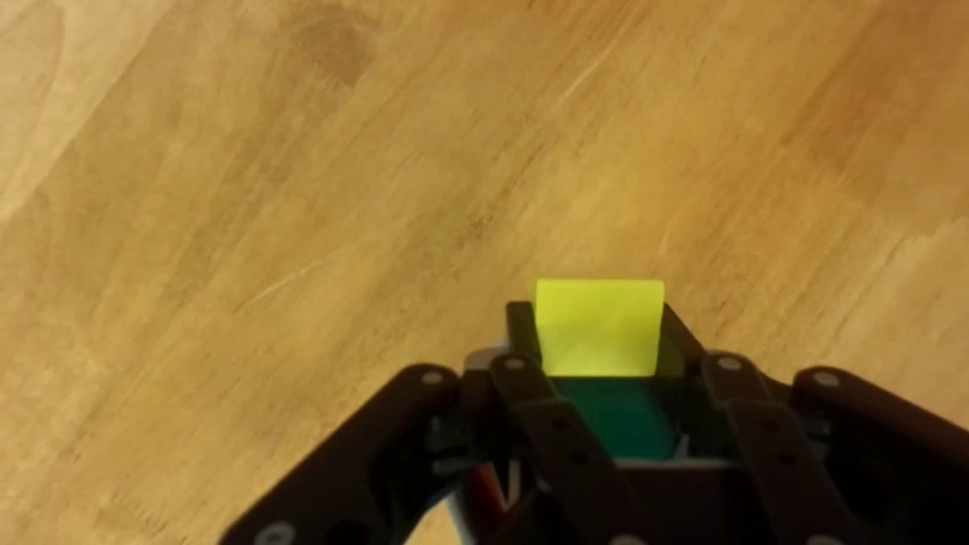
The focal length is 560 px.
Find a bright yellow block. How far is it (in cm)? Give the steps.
Position in the image: (596, 315)
Opposite edges: (536, 327), (659, 328)
Span in the image = sqrt((659 - 536)^2 + (328 - 327)^2) = 123 px
Real span ≈ 3.4 cm
Distance from the camera = focal length * real span / span in the image = 560 * 3.4 / 123 = 15.5 cm
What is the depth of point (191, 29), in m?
0.223
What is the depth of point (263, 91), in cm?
22.4
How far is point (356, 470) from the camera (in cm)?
9.1
